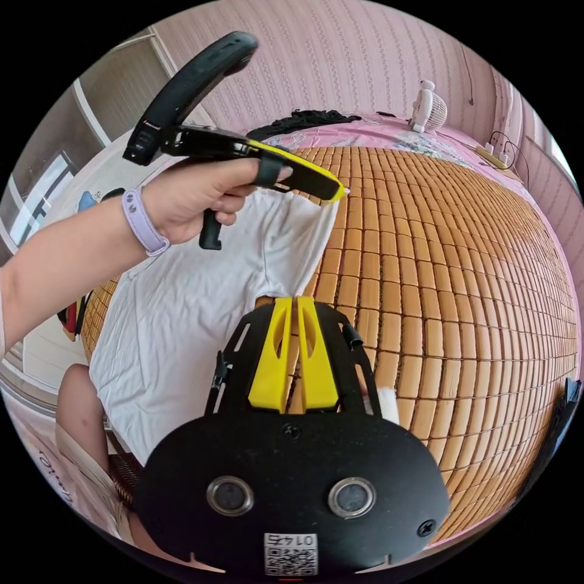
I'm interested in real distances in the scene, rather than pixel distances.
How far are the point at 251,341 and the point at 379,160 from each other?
52.4 centimetres

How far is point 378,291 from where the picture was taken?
0.187 metres

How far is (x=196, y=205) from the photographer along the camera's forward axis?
0.110 meters

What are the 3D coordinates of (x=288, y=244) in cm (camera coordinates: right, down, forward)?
(-0.6, -8.0, 24.9)

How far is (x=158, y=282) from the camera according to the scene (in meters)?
0.302

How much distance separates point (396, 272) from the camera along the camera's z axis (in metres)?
0.192

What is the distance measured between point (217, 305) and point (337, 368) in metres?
0.210

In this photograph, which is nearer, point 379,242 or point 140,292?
point 379,242

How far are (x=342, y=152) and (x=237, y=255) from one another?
0.456 meters

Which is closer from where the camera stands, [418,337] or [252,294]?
[418,337]

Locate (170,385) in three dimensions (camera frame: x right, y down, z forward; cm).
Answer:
(-17.7, 12.7, 19.2)

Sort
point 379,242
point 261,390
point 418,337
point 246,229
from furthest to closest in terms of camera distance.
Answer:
1. point 246,229
2. point 379,242
3. point 418,337
4. point 261,390

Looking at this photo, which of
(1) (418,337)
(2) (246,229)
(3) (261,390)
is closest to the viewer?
(3) (261,390)

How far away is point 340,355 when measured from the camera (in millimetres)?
75

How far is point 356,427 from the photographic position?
0.043 metres

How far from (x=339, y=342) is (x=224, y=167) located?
0.453 feet

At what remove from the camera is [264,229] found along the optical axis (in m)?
0.282

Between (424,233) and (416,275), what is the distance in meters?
0.091

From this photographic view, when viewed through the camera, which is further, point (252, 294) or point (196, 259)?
point (196, 259)

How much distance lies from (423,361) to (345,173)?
0.392m

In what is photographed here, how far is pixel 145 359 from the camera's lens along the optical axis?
0.222m

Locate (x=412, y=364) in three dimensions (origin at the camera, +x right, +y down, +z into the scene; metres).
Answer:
(0.123, 0.068, 0.142)

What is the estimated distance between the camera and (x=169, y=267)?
12.34 inches
